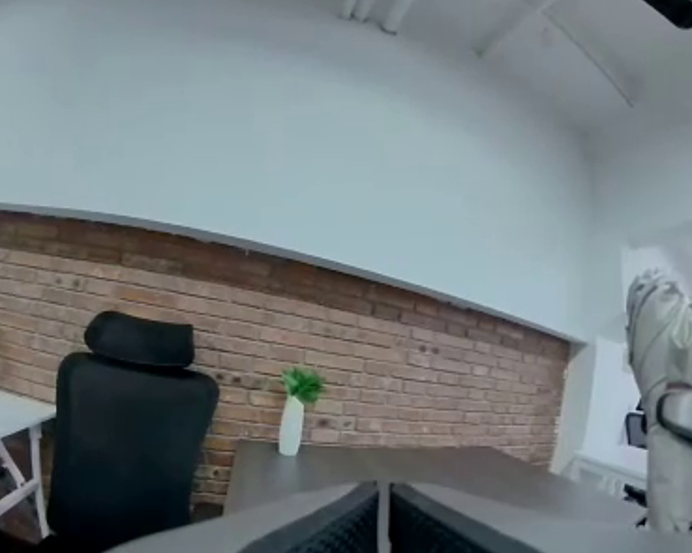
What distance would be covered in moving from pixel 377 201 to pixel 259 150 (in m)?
0.473

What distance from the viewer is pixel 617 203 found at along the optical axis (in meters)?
1.507

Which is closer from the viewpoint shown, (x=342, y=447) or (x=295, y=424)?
(x=295, y=424)

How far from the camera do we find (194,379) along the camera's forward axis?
0.823 meters

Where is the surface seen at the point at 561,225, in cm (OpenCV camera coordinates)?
(129.7, -37.4, 148.8)

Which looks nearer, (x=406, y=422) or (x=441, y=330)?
(x=406, y=422)

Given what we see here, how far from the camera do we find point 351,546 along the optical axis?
0.066 meters

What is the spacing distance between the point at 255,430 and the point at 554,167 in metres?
2.253

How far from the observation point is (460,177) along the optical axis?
1.284m

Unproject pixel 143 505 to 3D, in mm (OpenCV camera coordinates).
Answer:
(-612, 607, 560)

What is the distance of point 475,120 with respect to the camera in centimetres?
143.0

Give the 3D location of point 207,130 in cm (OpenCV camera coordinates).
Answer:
(-50.7, -55.1, 99.6)

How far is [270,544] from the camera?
52 mm

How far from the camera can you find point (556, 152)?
5.459 feet

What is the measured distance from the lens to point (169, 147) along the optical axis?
944 mm

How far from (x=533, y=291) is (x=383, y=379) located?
0.905 m

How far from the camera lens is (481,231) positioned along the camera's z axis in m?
1.244

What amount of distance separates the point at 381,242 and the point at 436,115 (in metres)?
0.794

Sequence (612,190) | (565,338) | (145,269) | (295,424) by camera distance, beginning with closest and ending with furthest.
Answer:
(295,424) < (145,269) < (565,338) < (612,190)

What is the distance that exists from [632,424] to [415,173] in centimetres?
273.8

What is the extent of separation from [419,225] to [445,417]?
85.7 cm

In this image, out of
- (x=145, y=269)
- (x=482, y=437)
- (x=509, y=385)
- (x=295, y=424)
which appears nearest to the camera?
(x=295, y=424)
